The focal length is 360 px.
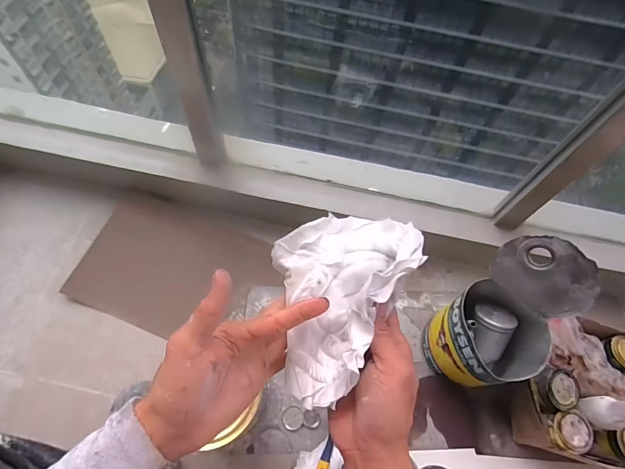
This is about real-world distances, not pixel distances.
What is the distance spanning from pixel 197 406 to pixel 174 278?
67.6 centimetres

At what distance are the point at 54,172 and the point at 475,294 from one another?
0.98 m

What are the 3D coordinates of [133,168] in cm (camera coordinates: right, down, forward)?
(-42.0, -15.6, 83.9)

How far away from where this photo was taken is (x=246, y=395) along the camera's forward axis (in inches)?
12.07

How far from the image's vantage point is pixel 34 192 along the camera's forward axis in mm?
854

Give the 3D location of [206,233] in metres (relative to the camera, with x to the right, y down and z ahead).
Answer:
(-0.281, -0.003, 0.945)

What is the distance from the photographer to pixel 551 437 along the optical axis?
643 millimetres

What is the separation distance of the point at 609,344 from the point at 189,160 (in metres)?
0.97

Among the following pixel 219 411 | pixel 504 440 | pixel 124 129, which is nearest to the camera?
pixel 219 411

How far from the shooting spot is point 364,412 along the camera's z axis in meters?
0.27

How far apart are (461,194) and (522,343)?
1.128 ft

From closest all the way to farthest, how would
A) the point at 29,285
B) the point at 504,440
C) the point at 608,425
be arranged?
the point at 608,425 → the point at 504,440 → the point at 29,285

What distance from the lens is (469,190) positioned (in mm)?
833

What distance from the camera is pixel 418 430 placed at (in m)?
0.71

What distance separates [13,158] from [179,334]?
877 millimetres

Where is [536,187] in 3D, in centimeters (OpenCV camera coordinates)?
(43.3, -9.1, 69.0)

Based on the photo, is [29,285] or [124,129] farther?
[124,129]

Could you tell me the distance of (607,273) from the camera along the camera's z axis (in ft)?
2.80

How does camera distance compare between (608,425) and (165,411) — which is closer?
(165,411)

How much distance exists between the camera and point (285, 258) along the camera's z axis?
1.068 ft

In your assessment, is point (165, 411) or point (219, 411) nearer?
point (165, 411)

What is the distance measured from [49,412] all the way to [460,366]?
770 mm

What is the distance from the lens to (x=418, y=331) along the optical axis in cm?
79.8
